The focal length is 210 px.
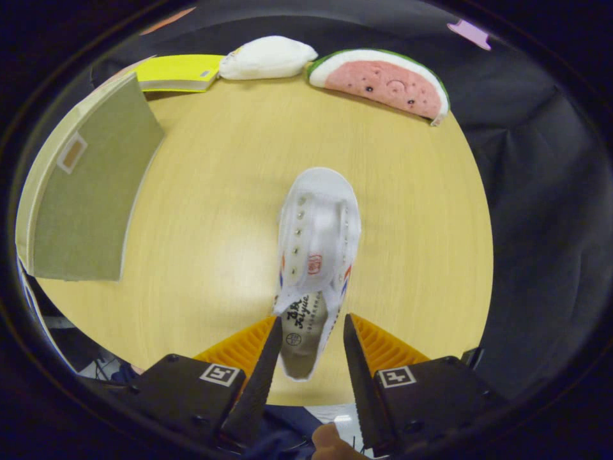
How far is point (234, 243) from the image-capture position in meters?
0.225

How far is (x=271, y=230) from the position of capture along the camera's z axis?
0.776ft

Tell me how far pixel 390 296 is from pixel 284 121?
333 mm

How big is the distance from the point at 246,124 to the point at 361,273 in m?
0.299

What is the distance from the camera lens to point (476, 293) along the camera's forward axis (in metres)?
0.256

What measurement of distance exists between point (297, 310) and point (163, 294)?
0.560 ft

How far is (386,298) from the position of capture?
0.233 m

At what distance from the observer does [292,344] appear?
14.1cm

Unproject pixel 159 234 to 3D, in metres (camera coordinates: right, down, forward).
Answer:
(-0.186, 0.005, 0.211)

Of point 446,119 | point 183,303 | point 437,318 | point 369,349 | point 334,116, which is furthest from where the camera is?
point 446,119

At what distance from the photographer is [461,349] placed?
22.4 centimetres

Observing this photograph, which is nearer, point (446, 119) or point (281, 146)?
point (281, 146)

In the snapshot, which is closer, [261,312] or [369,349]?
[369,349]

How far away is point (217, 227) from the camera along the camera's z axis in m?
0.227

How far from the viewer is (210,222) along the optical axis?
0.226 meters

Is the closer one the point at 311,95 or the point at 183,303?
the point at 183,303

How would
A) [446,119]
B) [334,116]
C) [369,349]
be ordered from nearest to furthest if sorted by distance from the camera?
1. [369,349]
2. [334,116]
3. [446,119]

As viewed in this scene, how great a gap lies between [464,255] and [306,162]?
0.308m

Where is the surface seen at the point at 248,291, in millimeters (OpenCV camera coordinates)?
(-66, 78, 213)

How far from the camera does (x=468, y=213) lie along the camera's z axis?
297 mm

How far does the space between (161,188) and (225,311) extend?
0.667 ft

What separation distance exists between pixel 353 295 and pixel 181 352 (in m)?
0.234

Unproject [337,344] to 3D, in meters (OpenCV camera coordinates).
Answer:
(0.036, 0.159, 0.212)
